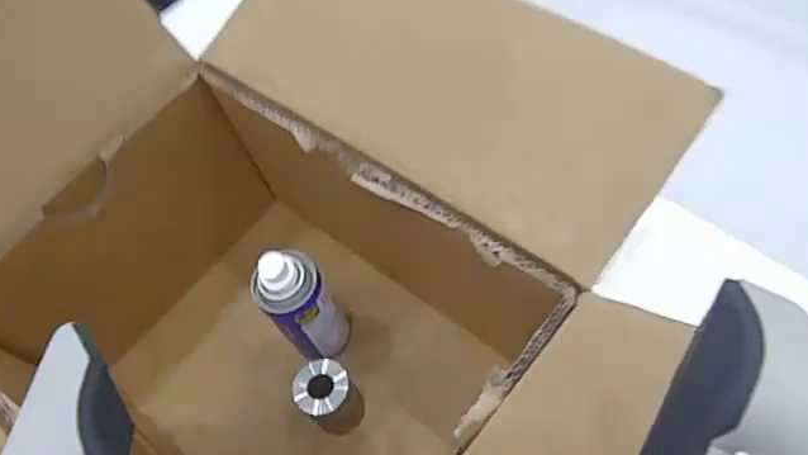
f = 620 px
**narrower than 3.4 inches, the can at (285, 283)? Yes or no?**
Yes

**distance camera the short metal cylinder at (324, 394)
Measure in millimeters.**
Around 407 millimeters

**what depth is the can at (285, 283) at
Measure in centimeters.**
Around 37.2 centimeters

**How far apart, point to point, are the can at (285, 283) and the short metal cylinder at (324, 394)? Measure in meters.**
Around 0.085 meters

